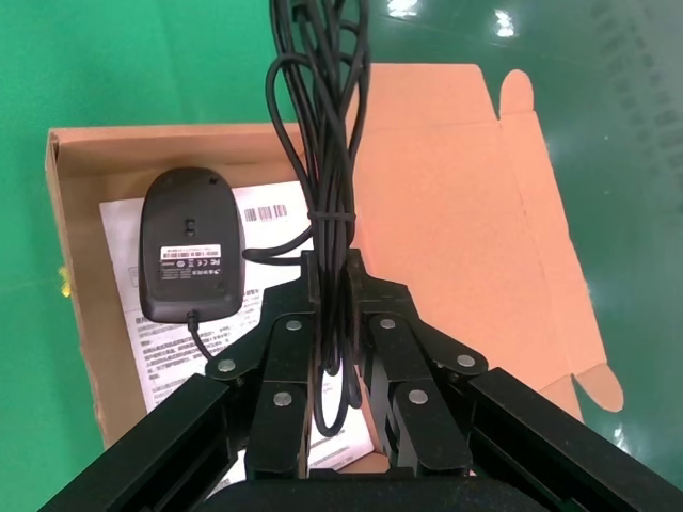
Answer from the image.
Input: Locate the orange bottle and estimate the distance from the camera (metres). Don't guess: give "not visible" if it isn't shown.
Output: not visible
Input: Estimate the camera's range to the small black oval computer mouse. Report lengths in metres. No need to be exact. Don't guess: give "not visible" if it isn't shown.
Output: 0.26 m
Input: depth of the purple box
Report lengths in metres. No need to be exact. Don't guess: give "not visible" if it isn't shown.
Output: not visible
